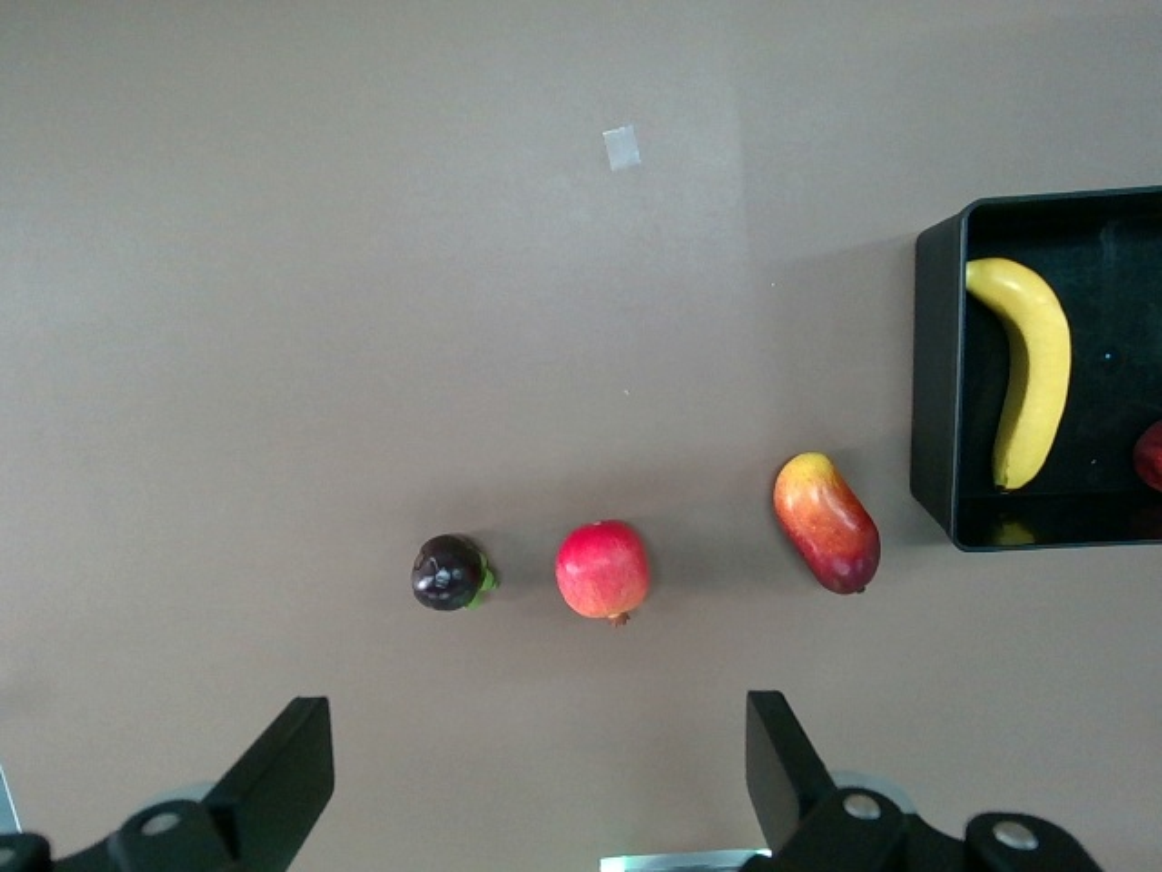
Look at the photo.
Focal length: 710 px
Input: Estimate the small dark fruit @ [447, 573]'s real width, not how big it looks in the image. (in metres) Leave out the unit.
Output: 0.066
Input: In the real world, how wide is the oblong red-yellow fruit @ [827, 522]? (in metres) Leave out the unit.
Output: 0.060
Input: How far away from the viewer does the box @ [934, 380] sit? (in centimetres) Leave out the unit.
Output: 52.7
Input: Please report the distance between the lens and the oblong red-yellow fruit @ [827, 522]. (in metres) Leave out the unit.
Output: 0.543
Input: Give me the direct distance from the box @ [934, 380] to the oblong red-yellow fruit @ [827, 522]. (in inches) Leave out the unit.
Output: 5.2
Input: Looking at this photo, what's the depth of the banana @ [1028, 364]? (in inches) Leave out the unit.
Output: 21.1
